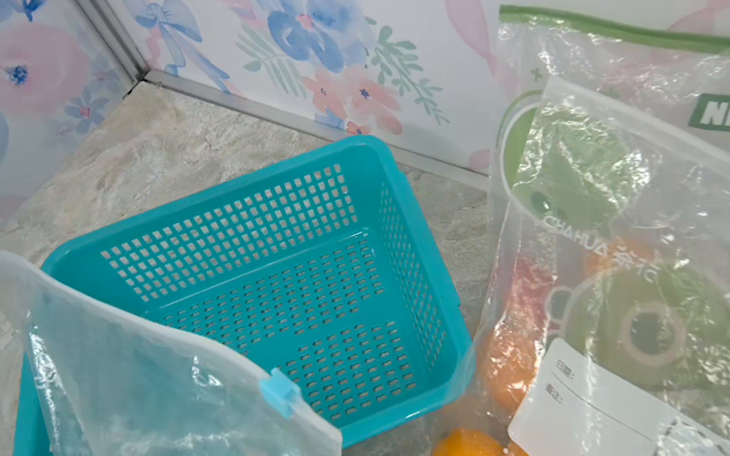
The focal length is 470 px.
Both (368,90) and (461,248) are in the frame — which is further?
(368,90)

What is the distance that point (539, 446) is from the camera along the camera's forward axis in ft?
0.93

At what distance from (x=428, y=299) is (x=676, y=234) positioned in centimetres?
19.9

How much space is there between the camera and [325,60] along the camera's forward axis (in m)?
0.57

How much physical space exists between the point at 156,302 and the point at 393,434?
0.972ft

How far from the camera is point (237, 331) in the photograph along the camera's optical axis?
508mm

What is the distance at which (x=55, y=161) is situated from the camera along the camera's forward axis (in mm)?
771

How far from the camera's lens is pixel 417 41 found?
1.575ft

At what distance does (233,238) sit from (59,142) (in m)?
0.43

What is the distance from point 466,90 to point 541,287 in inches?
10.36

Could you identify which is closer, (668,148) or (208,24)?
(668,148)

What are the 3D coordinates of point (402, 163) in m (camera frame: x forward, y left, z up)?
(0.594, -0.050, 0.076)

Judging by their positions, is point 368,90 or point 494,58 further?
point 368,90

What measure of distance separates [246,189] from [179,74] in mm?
395

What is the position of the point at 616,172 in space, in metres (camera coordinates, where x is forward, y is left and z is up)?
(0.259, -0.147, 0.030)

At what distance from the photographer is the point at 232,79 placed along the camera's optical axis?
2.340 ft

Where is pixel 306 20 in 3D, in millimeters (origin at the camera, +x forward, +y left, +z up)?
(540, 64, 219)

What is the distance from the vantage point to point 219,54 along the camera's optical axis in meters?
0.68

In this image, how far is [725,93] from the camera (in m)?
0.35

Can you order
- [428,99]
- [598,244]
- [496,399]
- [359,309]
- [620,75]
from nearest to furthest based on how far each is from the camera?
[598,244]
[496,399]
[620,75]
[359,309]
[428,99]

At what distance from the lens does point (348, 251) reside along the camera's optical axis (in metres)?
0.53

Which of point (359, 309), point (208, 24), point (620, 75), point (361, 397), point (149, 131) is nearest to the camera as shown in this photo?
point (620, 75)

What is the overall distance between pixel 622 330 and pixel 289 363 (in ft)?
1.05
